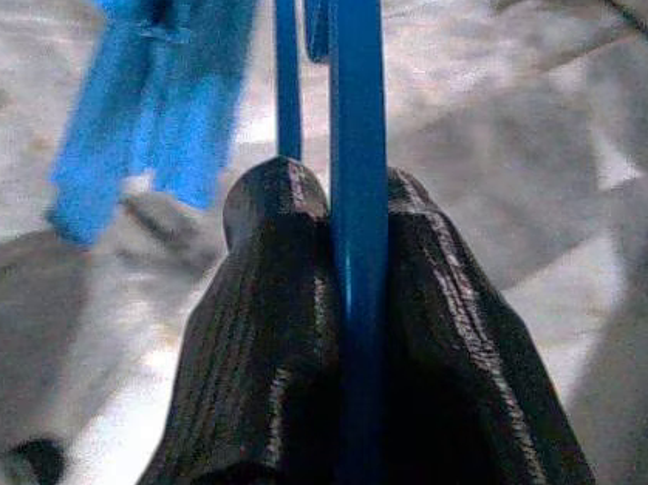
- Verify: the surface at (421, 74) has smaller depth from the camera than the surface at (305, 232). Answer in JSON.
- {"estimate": false}
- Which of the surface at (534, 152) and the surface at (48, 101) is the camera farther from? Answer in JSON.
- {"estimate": "surface at (534, 152)"}
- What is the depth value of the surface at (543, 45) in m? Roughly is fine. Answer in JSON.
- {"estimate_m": 1.06}
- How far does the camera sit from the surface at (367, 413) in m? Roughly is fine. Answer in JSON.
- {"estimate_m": 0.07}
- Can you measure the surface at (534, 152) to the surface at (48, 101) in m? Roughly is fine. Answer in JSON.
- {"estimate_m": 0.73}
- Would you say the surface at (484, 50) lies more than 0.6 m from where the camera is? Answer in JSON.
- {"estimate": true}
